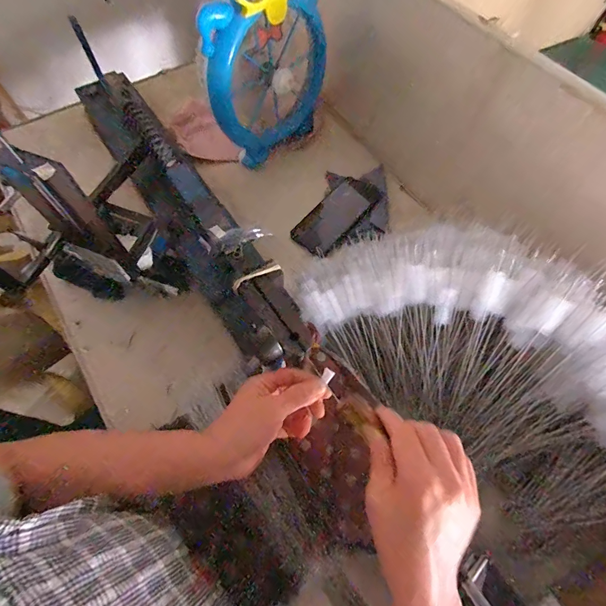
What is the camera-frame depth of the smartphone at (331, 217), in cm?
61.7
